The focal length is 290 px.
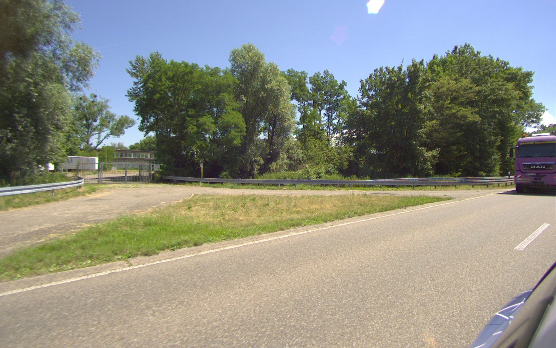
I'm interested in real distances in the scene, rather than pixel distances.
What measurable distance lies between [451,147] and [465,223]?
71.3 feet

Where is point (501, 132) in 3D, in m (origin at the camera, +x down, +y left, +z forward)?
(-4.33, -26.56, 33.65)

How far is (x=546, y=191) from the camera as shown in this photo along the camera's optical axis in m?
18.8

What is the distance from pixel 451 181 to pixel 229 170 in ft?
68.8

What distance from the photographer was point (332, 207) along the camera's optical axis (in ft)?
32.7

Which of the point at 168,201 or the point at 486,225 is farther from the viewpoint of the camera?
the point at 168,201

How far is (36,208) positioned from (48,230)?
517cm

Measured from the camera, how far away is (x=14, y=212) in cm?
1001

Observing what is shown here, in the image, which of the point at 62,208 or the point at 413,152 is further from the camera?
the point at 413,152

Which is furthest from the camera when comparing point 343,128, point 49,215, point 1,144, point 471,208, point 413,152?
point 343,128

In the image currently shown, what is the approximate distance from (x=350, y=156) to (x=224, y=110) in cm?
1431

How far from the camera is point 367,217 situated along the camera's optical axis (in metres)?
8.87

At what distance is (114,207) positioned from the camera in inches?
444

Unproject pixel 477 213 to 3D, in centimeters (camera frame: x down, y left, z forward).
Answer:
(137, -681, 962)

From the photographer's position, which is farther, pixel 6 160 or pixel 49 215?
pixel 6 160

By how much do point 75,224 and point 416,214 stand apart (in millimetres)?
10184

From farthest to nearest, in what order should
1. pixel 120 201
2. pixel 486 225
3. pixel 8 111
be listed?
pixel 8 111
pixel 120 201
pixel 486 225

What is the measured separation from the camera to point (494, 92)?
27685 mm

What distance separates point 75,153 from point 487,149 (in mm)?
82811

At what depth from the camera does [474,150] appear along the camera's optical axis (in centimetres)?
2802

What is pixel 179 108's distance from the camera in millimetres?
37048

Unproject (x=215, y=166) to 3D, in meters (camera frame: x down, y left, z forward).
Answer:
(-0.43, 6.92, 34.04)

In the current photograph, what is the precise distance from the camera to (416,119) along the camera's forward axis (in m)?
24.9
